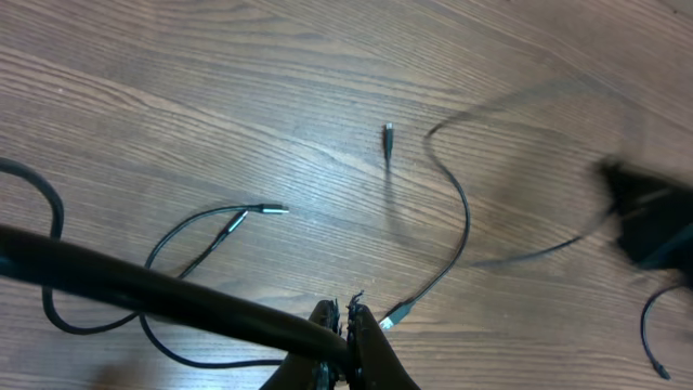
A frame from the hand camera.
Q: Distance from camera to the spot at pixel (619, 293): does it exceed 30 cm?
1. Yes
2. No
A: 1. Yes
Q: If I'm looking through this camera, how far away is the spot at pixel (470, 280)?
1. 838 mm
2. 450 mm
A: 2. 450 mm
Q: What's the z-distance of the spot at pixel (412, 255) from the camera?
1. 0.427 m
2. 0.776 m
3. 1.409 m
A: 1. 0.427 m
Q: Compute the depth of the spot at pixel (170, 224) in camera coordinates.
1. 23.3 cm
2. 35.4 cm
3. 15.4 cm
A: 2. 35.4 cm
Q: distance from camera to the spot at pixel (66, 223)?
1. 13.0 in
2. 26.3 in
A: 1. 13.0 in
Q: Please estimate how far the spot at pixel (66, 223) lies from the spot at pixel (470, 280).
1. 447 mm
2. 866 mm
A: 1. 447 mm
